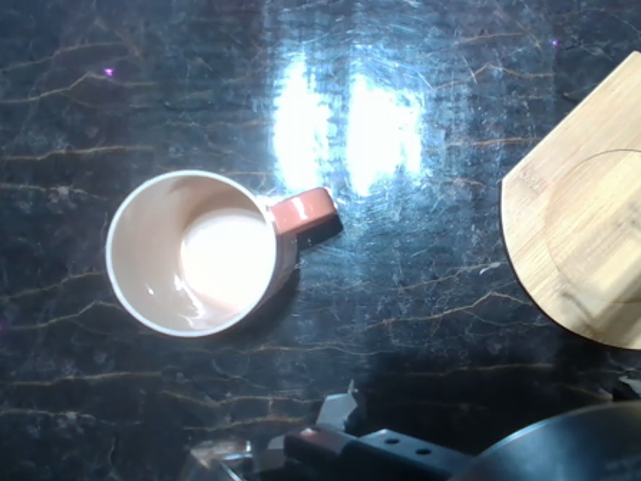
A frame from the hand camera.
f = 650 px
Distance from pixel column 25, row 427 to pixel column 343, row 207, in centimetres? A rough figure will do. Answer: My estimate is 25 cm.
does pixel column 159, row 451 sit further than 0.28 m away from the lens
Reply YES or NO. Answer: YES
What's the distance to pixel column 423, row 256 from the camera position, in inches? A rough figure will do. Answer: Around 16 in.
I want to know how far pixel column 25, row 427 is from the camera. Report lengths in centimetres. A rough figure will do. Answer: The camera is 44 cm from pixel column 25, row 427.
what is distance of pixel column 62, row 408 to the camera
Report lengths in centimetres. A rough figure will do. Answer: The camera is 44 cm from pixel column 62, row 408.
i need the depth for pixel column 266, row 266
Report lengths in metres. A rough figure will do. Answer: Its depth is about 0.42 m.
